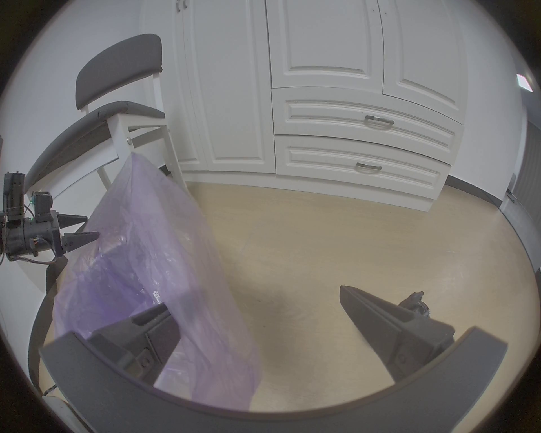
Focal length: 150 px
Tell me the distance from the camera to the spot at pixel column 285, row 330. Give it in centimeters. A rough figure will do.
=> I'd estimate 26 centimetres.
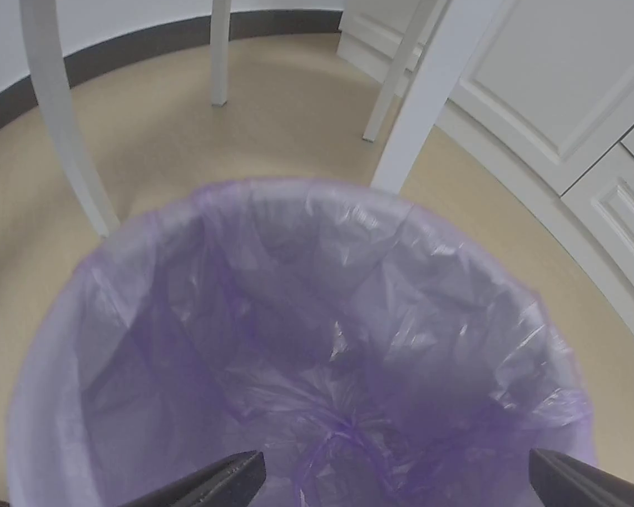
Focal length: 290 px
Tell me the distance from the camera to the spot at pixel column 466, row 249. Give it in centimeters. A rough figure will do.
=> I'd estimate 12 centimetres.
